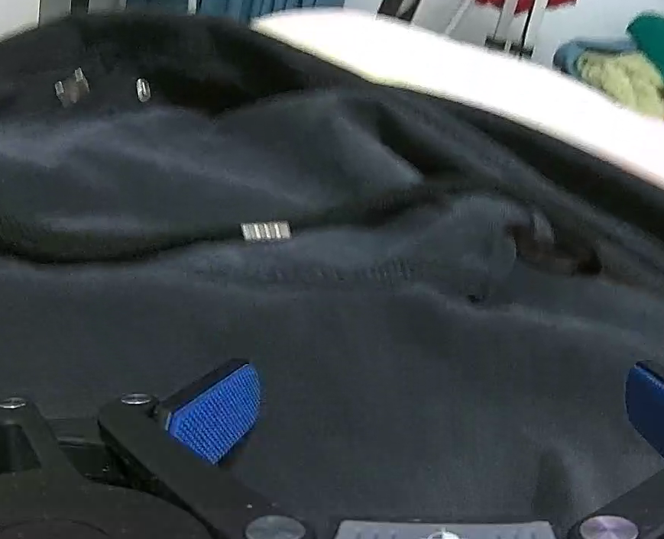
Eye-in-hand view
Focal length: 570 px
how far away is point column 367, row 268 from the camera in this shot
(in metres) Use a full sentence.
In camera coordinates, point column 367, row 268 has a depth of 0.218 meters.
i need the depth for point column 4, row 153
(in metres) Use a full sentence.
The camera is separated from point column 4, row 153 by 0.239 meters.
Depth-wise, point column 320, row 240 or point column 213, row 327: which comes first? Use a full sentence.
Of point column 320, row 240 and point column 213, row 327, the camera is closer to point column 213, row 327.
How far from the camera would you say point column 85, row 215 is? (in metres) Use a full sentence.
From the lens, point column 85, row 215 is about 0.235 meters away.
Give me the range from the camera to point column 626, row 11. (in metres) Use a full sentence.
The camera's distance to point column 626, row 11 comes out to 1.535 meters.
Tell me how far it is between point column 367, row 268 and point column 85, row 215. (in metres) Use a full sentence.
Point column 367, row 268 and point column 85, row 215 sit about 0.126 meters from each other.
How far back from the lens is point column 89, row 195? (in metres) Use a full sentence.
The estimated depth of point column 89, row 195 from the camera is 0.244 meters.
